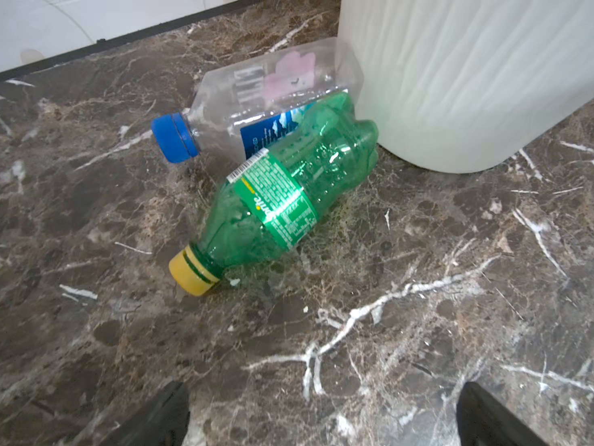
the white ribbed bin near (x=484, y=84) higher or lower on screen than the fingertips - Higher
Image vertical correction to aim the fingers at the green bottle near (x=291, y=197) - Up
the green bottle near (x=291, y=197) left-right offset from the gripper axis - Left: 1.8 centimetres
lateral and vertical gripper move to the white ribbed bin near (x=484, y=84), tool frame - Right: 10.3 centimetres, then up: 9.4 centimetres
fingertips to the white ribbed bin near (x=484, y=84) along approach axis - 13.0 centimetres
